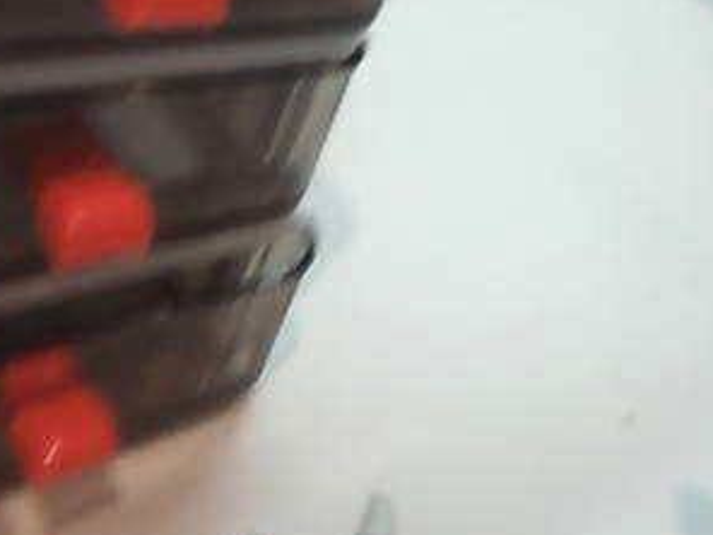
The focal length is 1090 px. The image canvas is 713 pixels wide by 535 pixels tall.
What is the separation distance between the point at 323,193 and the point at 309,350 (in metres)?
0.069

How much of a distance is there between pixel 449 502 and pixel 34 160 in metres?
0.139

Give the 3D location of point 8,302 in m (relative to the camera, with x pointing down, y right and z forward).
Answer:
(0.006, -0.066, 0.213)

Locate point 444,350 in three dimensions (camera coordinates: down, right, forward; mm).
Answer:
(24, 25, 318)

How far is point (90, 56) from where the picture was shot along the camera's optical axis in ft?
0.617

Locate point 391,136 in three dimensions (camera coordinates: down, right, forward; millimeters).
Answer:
(-47, 12, 390)

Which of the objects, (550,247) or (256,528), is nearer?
(256,528)

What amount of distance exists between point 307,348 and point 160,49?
4.94 inches

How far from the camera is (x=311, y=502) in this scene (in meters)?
0.267

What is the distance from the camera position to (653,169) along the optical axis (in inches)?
16.93

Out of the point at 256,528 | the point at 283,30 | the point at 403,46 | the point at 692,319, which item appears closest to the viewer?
the point at 283,30

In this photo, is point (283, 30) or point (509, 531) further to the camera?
point (509, 531)

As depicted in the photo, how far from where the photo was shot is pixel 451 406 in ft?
0.994

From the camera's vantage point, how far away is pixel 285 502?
0.265 meters

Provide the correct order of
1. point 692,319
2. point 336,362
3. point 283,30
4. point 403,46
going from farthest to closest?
point 403,46
point 692,319
point 336,362
point 283,30

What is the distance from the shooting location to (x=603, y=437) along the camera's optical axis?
312 millimetres

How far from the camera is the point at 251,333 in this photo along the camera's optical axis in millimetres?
268

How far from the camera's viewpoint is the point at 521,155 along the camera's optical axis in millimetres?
409

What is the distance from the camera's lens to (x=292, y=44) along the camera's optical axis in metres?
0.213

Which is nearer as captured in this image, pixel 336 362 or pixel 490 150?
pixel 336 362

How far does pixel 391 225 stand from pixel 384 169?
0.028 meters

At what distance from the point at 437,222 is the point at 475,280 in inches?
1.04

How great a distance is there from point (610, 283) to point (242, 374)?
14.7 cm
